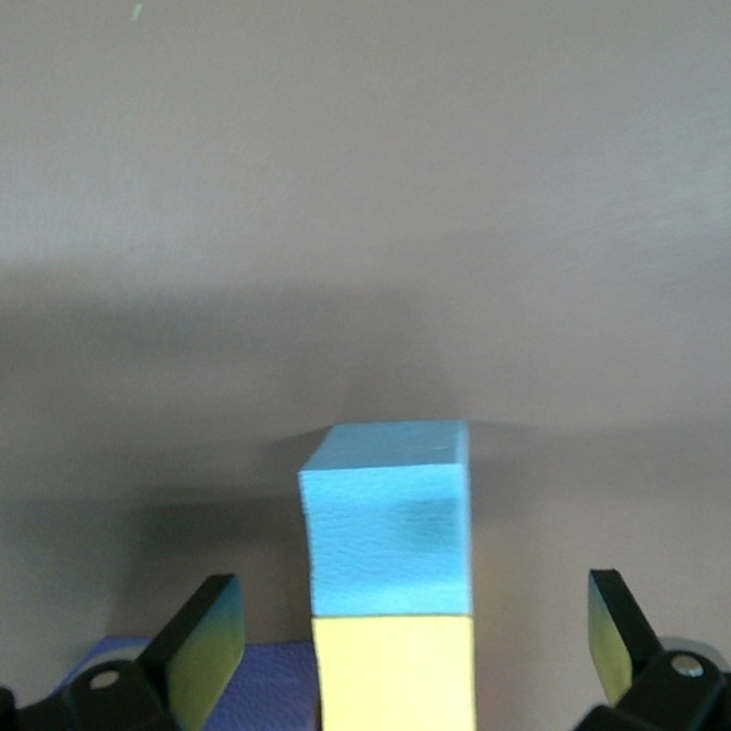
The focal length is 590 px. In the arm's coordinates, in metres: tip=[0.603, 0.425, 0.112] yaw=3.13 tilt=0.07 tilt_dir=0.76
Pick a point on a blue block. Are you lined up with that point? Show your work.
Blue block: pixel (384, 486)
Going straight down, the gripper lands at: (430, 510)
Gap right in the picture ≈ -0.017 m
Gap up in the picture ≈ 0.010 m
Picture right, in the arm's axes = (cos(yaw), sin(yaw)) = (cos(3.13), sin(3.13)) = (-1.000, 0.012)
Picture up, in the arm's axes = (-sin(yaw), cos(yaw)) = (-0.012, -1.000)
Move = gap right · picture right + gap up · picture up = -0.017 · (-1.000, 0.012) + 0.010 · (-0.012, -1.000) = (0.017, -0.010) m
Goal = tip + move = (0.603, 0.425) + (0.017, -0.010) = (0.620, 0.415) m
Distance to move = √(0.017² + (-0.010)²) = 0.01972 m
Lined up (within 0.02 m)? 0.01972 < 0.02, so yes
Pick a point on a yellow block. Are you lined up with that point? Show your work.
Yellow block: pixel (395, 673)
Going straight down, the gripper lands at: (430, 510)
Gap right in the picture ≈ -0.015 m
Gap up in the picture ≈ -0.066 m
Picture right, in the arm's axes = (cos(yaw), sin(yaw)) = (cos(3.13), sin(3.13)) = (-1.000, 0.012)
Picture up, in the arm's axes = (-sin(yaw), cos(yaw)) = (-0.012, -1.000)
Move = gap right · picture right + gap up · picture up = -0.015 · (-1.000, 0.012) + (-0.066) · (-0.012, -1.000) = (0.016, 0.066) m
Goal = tip + move = (0.603, 0.425) + (0.016, 0.066) = (0.619, 0.491) m
Distance to move = √(0.016² + 0.066²) = 0.068 m
Lined up (within 0.02 m)? 0.068 ≥ 0.02, so no
